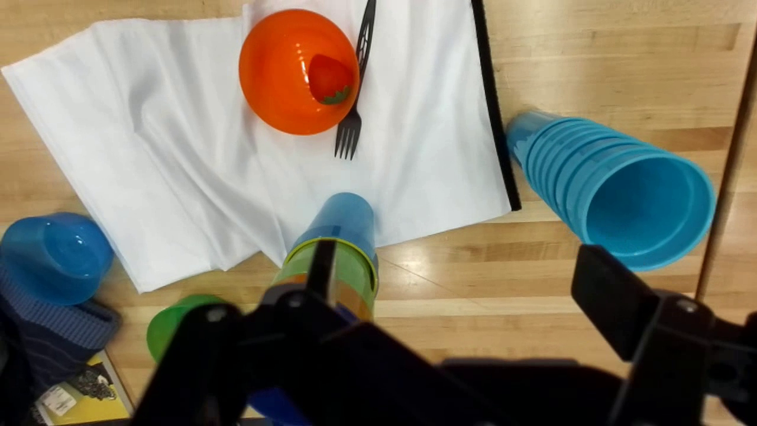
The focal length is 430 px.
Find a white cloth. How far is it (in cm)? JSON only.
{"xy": [203, 187], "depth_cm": 50.0}
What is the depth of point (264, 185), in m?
0.51
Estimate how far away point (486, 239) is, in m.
0.53
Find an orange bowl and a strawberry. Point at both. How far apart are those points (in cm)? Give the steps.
Orange bowl: at (295, 34), depth ≈ 43.6 cm
Strawberry: at (329, 76), depth ≈ 42.6 cm
Offset in the image plane ≈ 5.7 cm
Depth offset = 43.6 - 42.6 = 1.0 cm
Straight-line distance = sqrt(offset in the image plane^2 + depth offset^2) = sqrt(5.7^2 + 1.0^2) = 5.8 cm
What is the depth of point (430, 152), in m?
0.49
